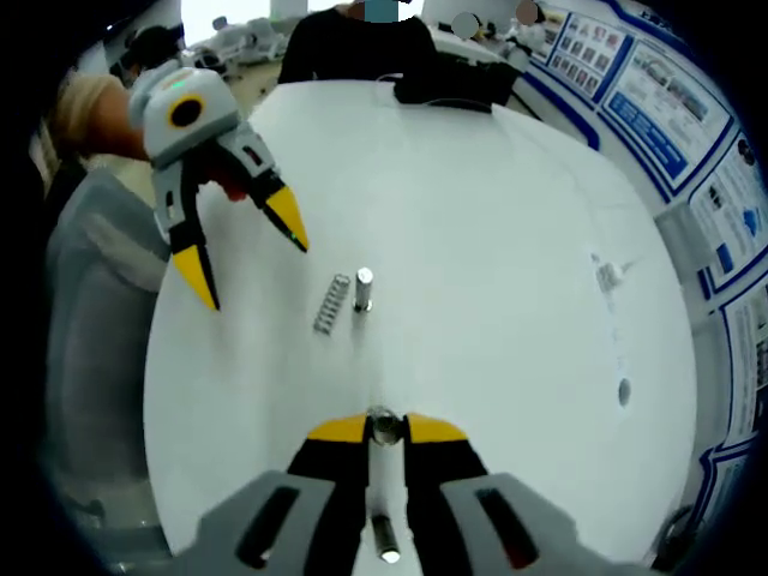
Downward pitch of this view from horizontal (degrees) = 65
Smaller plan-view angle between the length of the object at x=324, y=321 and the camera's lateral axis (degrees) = 71
